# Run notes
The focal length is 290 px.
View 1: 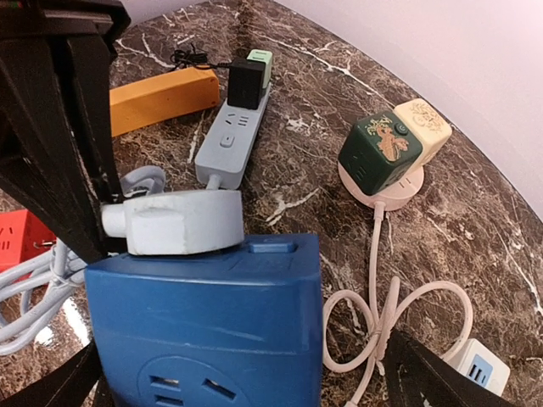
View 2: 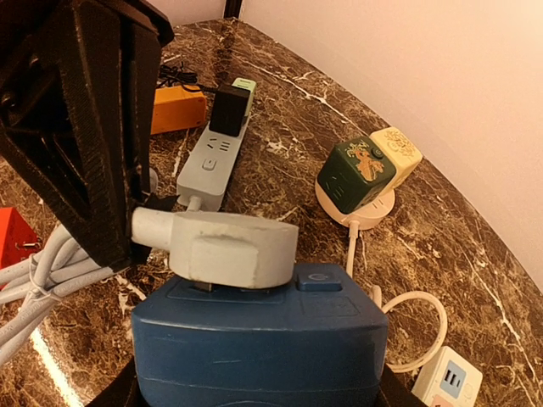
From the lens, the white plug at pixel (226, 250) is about 6.7 cm away.
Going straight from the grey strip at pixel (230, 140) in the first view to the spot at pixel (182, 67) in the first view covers 19.6 cm.
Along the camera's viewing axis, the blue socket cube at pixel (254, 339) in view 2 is 5.4 cm out.
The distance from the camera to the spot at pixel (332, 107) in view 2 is 46.7 cm.
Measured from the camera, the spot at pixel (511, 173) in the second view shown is 37.1 cm away.
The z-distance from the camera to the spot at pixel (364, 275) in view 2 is 30.3 cm.
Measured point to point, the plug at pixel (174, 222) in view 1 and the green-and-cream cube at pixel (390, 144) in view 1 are 22.3 cm apart.
